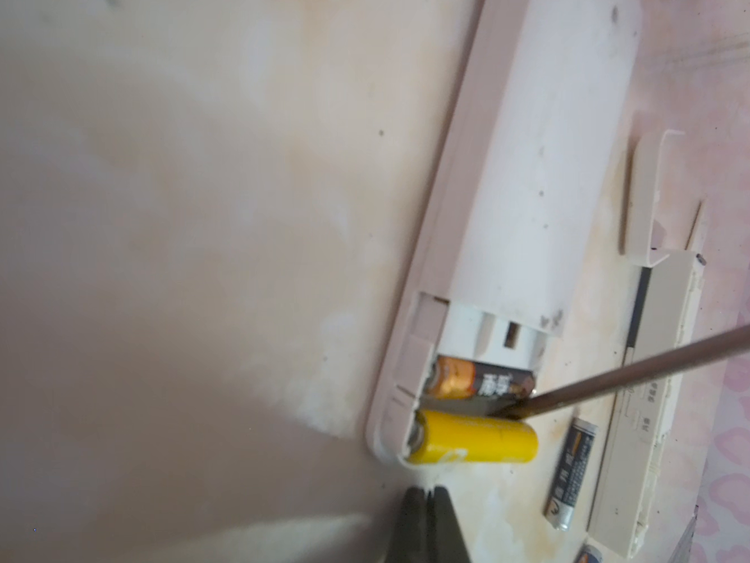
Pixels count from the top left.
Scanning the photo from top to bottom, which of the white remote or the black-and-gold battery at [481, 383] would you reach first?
The white remote
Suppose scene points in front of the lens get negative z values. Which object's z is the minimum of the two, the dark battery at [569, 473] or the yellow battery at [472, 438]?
The dark battery
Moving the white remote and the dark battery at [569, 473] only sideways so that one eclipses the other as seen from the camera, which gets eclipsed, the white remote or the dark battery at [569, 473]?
The dark battery
